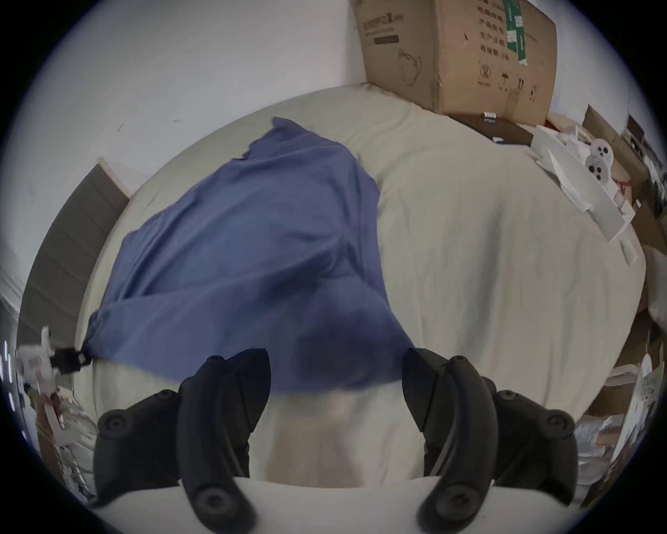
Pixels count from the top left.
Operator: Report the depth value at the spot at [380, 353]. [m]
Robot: Approx. 0.138 meters.
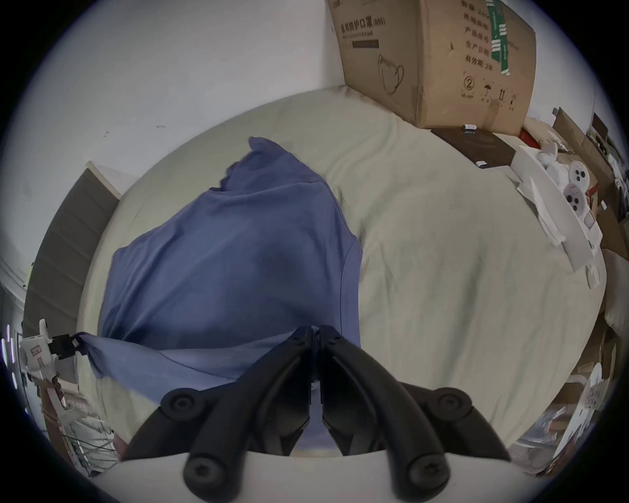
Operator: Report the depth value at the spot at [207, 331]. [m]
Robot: Approx. 0.195 meters.
